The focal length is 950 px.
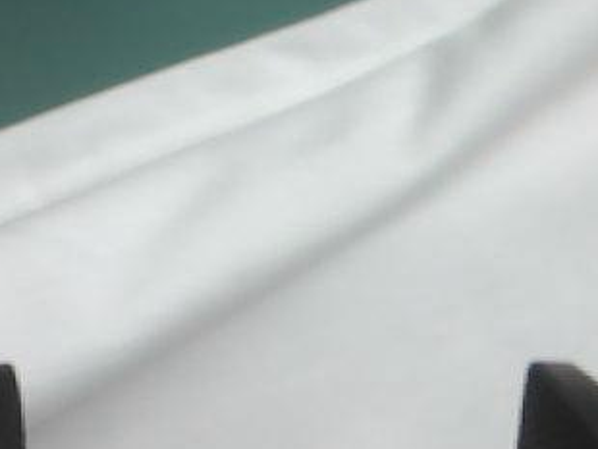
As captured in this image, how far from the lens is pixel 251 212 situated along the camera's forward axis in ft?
0.741

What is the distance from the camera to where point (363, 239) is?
0.229 metres

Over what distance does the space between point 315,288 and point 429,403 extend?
38mm

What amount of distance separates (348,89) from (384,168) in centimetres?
2.3

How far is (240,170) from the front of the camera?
0.229 metres

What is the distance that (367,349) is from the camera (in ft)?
0.727

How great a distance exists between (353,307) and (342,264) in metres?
0.010

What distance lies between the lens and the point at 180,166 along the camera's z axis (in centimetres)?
22.6

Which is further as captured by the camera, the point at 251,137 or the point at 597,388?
the point at 251,137

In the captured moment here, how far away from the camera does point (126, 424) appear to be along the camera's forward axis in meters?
0.209

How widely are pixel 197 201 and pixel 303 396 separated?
0.168ft

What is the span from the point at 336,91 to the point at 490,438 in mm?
95

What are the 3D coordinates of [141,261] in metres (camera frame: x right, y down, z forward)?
(-0.036, 0.008, 0.218)

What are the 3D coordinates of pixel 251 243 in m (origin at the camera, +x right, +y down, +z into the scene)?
(-0.011, 0.005, 0.224)

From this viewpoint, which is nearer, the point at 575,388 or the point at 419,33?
the point at 575,388

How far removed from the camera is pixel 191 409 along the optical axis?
212mm

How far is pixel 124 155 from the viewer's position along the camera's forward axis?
22.5cm

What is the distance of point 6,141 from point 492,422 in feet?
0.435

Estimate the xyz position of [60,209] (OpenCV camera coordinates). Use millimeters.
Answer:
(-55, -4, 220)

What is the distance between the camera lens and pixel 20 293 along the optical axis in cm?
21.2
